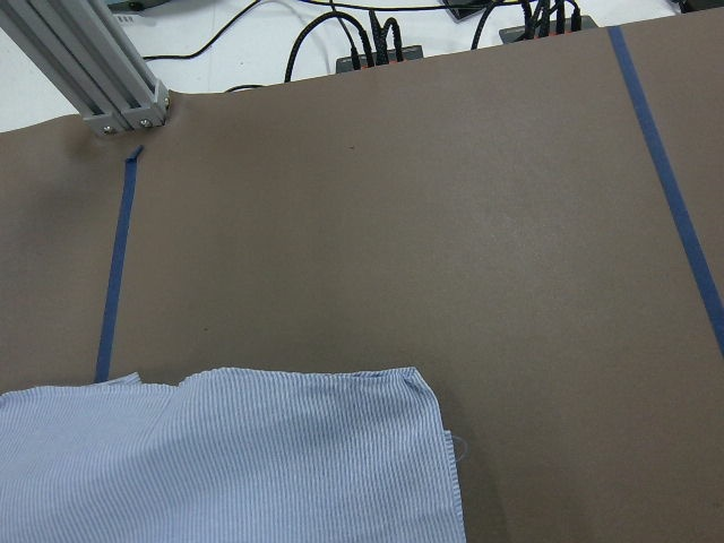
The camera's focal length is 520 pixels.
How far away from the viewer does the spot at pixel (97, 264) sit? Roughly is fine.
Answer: Around 40cm
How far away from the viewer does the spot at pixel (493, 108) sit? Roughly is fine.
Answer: Around 40cm
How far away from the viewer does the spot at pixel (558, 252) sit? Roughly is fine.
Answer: Around 35cm
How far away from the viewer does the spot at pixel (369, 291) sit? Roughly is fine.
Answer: Around 35cm
